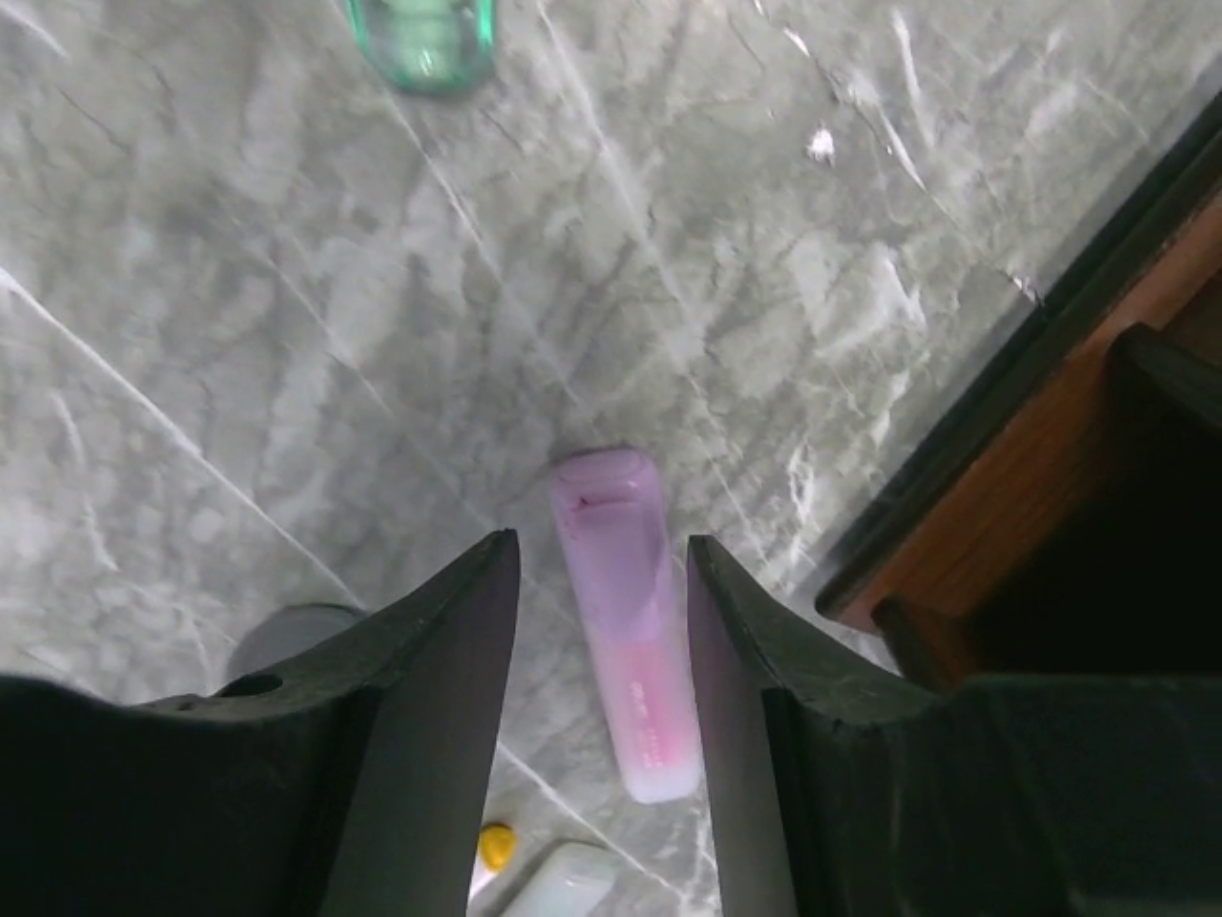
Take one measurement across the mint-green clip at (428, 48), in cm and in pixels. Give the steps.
Physical span ≈ 2.1 cm
Endpoints: (359, 48), (493, 48)
Apparent span = 493 − 359 = 134 px
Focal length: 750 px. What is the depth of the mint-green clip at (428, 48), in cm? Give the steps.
Depth = focal length × physical span ÷ apparent span = 750 × 2.1 ÷ 134 = 11.8 cm
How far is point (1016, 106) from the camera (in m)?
0.14
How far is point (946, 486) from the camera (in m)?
0.16
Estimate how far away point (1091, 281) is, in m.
0.15
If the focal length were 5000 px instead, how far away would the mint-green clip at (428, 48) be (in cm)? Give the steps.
Depth = focal length × physical span ÷ apparent span = 5000 × 2.1 ÷ 134 = 78.4 cm
